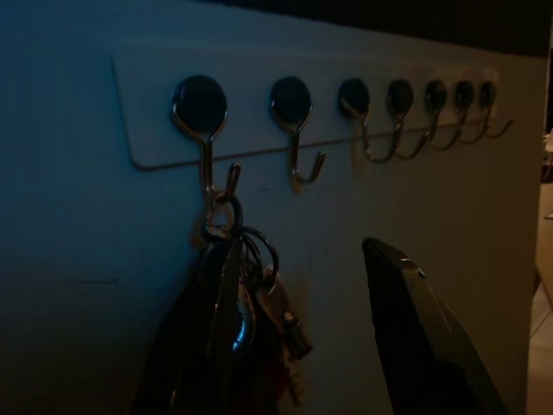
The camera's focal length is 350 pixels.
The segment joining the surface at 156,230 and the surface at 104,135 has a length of 3.3 cm.
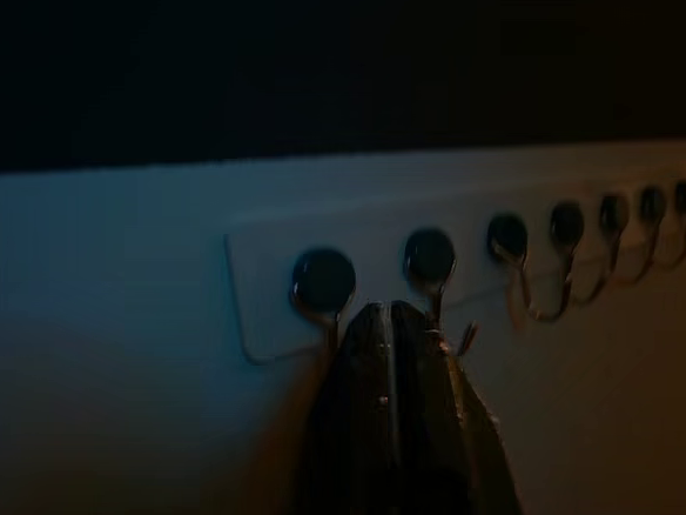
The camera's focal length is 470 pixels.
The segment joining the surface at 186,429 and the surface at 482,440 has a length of 7.5 cm.
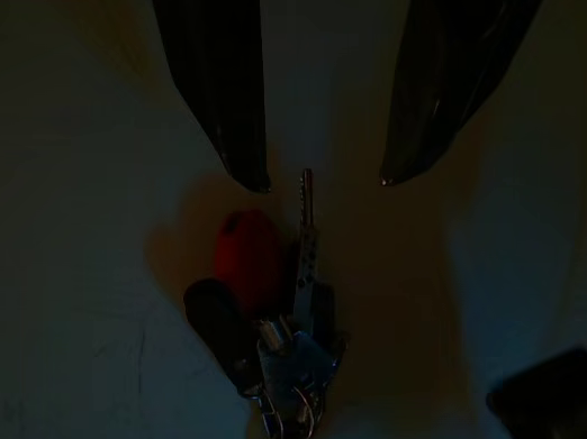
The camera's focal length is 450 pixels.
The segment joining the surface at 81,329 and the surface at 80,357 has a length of 0.9 cm.
